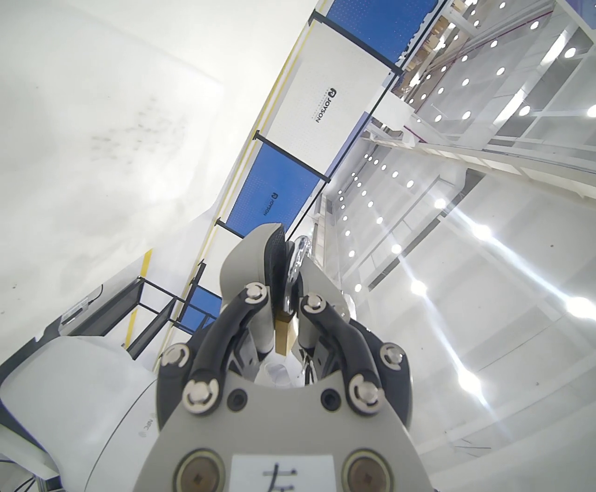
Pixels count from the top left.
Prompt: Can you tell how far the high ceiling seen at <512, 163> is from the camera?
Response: roughly 600.3cm

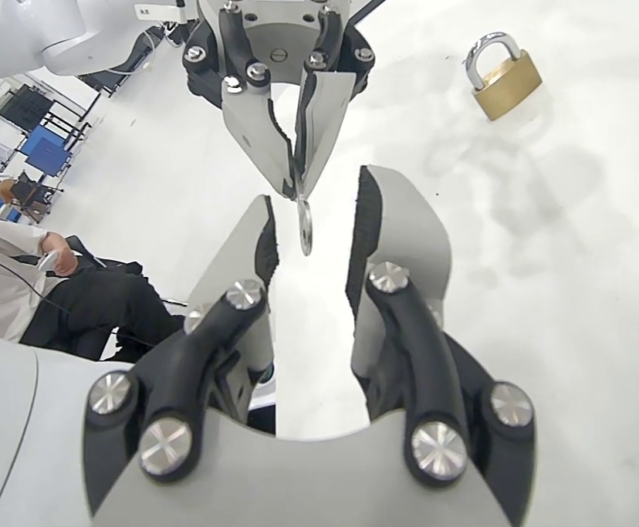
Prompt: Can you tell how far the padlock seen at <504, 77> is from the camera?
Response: roughly 25.7cm

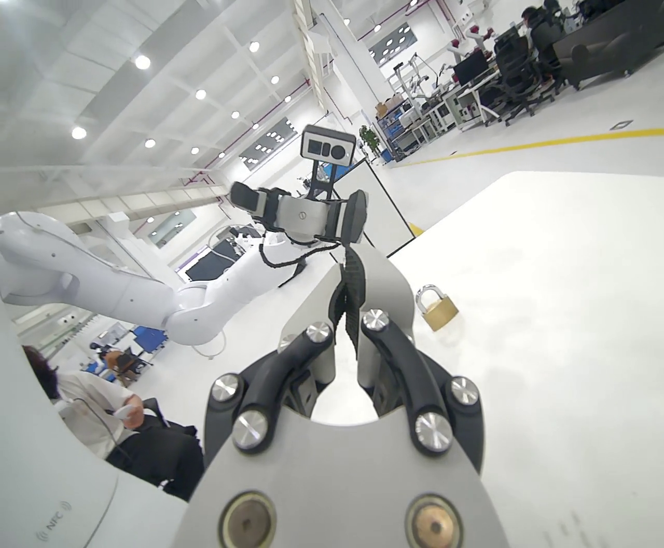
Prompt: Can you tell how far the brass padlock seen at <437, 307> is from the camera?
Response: roughly 33.6cm

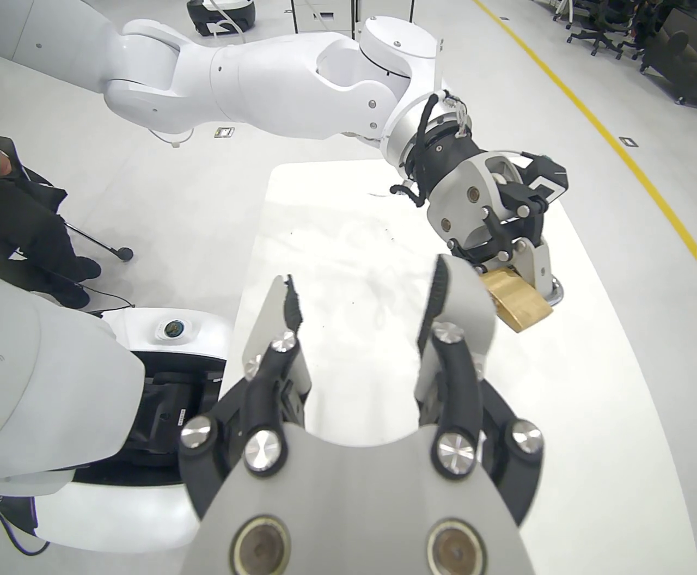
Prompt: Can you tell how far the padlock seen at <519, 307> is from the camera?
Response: roughly 16.6cm

